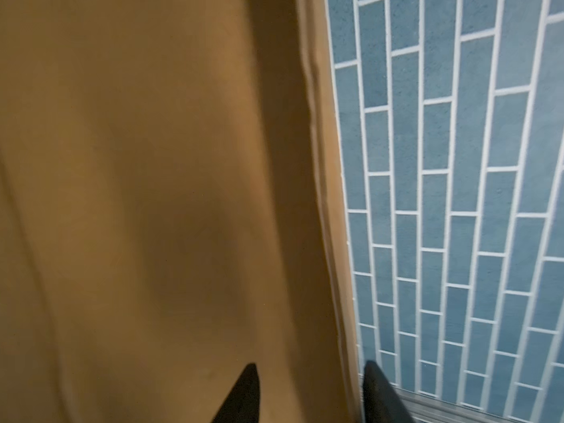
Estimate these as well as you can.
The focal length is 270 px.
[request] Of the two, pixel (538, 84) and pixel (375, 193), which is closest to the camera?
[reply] pixel (538, 84)
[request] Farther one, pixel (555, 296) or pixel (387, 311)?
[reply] pixel (387, 311)
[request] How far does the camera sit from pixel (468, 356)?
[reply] 0.470 meters
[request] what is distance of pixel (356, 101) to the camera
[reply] 0.406 meters
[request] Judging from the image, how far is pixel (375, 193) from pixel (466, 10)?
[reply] 0.245 meters
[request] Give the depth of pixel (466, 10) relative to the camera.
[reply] 0.309 meters
